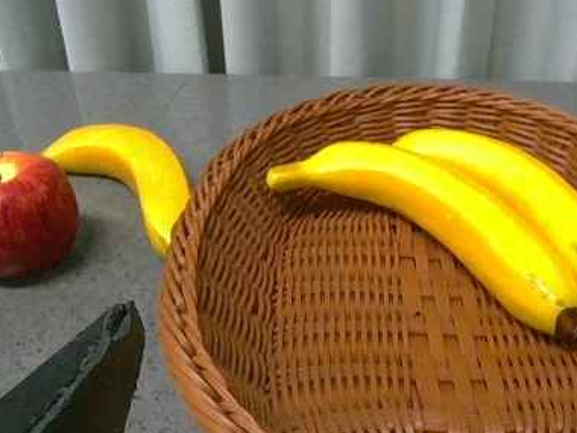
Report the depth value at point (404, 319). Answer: Approx. 31.0cm
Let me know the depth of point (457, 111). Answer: Approx. 41.4cm
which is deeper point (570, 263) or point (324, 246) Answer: Point (324, 246)
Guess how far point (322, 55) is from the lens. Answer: Approx. 65.7cm
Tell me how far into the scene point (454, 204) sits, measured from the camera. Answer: Approx. 33.3cm
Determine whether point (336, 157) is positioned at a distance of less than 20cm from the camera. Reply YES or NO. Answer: NO
